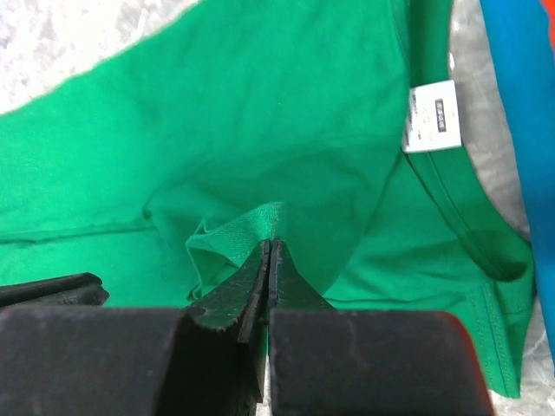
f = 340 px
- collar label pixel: (x=432, y=116)
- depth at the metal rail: No metal rail in view.
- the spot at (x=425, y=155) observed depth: 17 cm.
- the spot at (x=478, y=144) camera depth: 17 cm.
